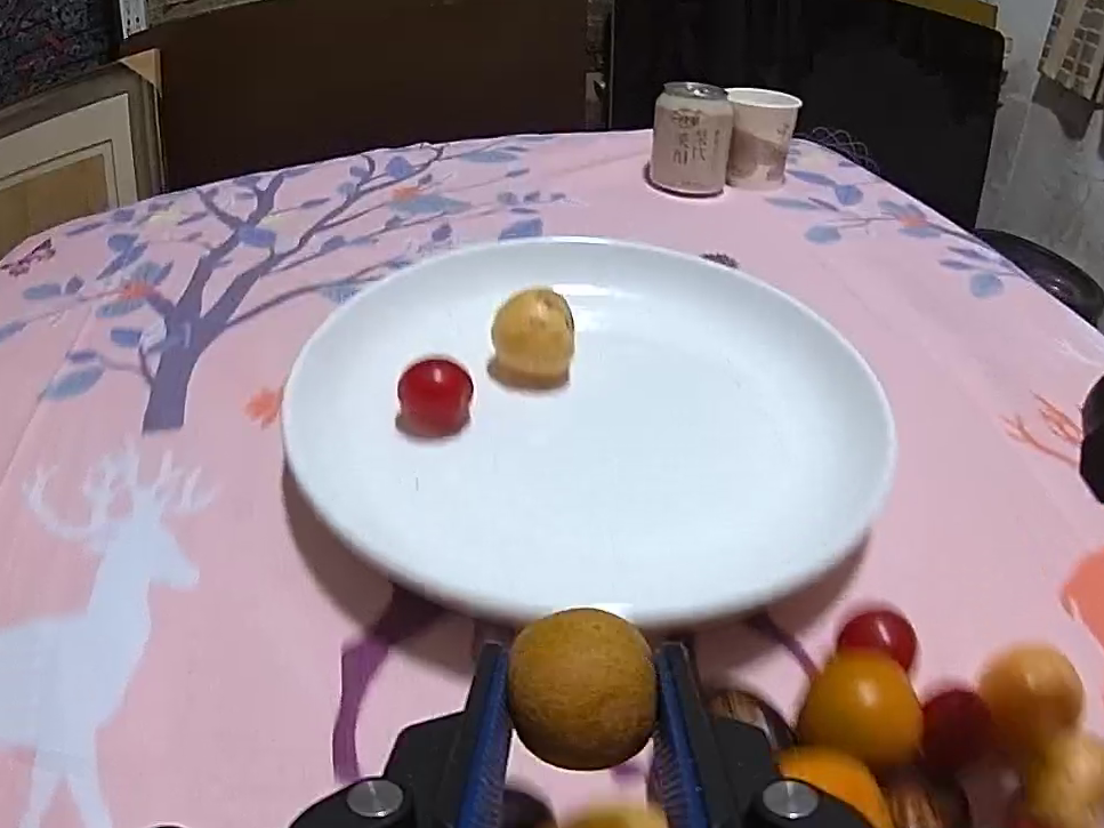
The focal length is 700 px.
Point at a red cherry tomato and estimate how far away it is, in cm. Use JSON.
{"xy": [433, 388], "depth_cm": 28.0}
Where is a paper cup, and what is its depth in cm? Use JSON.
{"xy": [763, 115], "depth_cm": 51.2}
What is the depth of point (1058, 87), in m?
1.168
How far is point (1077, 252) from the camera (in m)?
1.292
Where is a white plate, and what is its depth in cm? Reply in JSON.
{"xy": [712, 456], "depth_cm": 29.7}
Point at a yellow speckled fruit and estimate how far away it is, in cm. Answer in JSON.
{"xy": [579, 667], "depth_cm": 10.7}
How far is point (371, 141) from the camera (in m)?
1.175
